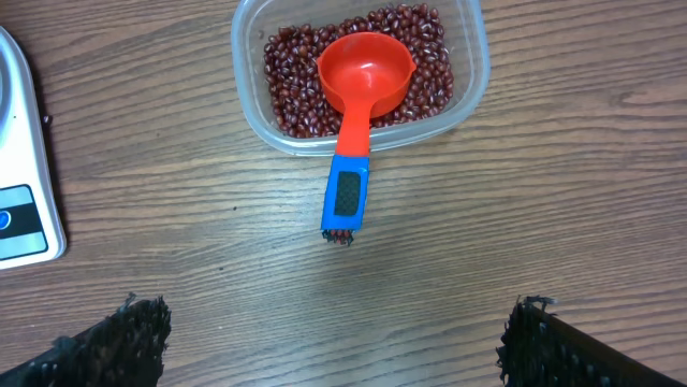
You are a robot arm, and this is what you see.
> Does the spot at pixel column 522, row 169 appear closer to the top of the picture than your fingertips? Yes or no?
yes
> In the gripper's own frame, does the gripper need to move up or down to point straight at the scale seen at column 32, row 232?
down
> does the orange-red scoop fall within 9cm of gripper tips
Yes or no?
no
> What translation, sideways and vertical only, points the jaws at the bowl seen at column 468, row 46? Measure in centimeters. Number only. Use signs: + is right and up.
[8.3, 6.3]
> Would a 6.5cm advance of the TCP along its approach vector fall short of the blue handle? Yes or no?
yes
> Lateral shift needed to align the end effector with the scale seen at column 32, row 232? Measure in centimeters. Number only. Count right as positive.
-24.8
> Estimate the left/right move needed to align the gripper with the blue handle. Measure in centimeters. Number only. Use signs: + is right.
0.4
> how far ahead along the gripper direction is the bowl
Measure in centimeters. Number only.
17.5
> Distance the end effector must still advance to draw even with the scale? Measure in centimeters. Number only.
16.4
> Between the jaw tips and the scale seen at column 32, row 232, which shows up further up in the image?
the scale seen at column 32, row 232
